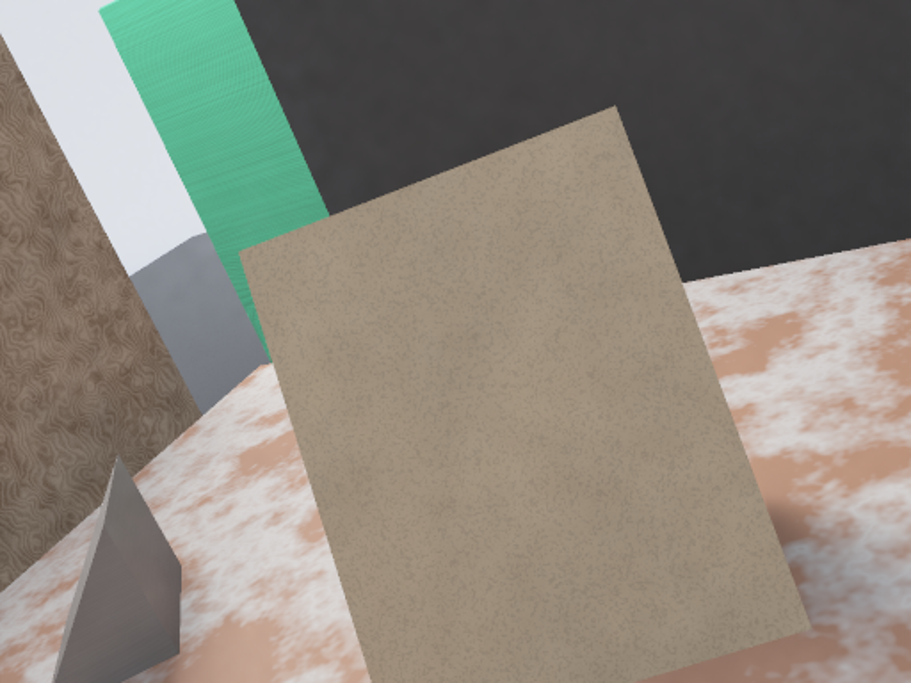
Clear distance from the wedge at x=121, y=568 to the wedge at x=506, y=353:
11.9 cm
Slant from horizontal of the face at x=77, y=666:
90°
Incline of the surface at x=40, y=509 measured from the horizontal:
90°
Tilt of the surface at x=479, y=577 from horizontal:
62°
